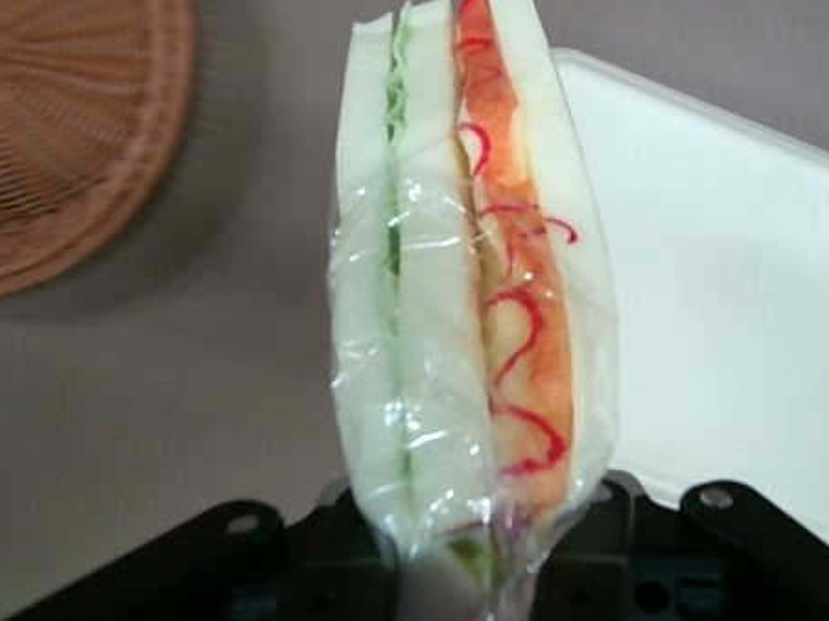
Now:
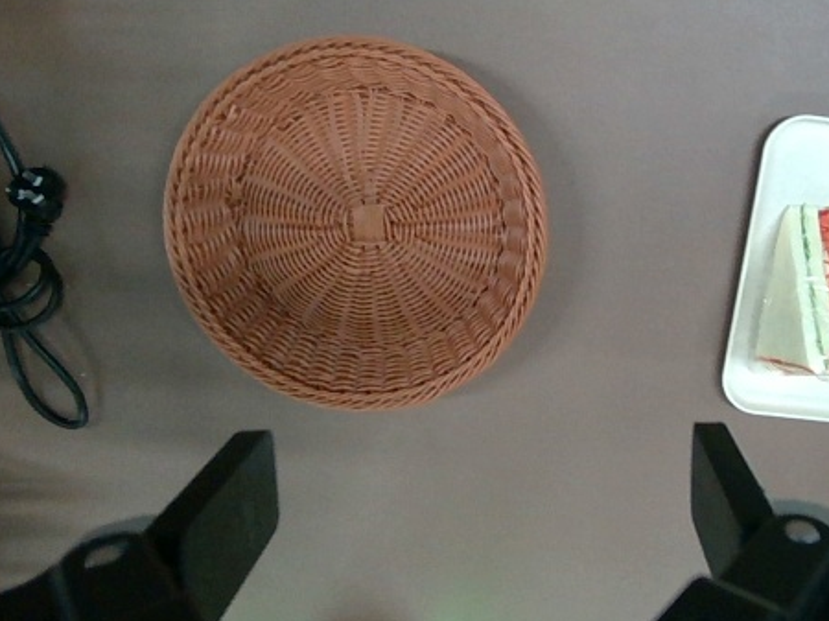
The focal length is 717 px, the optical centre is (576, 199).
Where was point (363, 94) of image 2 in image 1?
out of view
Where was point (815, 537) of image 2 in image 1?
on the gripper
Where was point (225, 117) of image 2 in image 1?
out of view
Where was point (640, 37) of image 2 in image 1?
out of view
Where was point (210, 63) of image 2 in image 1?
out of view
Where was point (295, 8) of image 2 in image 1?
out of view
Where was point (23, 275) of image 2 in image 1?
out of view
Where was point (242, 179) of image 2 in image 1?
out of view
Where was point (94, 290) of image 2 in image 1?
out of view
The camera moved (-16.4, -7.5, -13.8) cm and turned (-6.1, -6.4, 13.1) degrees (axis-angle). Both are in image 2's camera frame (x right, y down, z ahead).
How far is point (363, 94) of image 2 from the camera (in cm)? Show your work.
In image 1: out of view, so can't triangulate
Depth by eye ≈ 56.6 cm
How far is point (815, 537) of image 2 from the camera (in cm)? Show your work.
In image 1: it moves with the camera, so can't triangulate
Depth by eye ≈ 10.4 cm
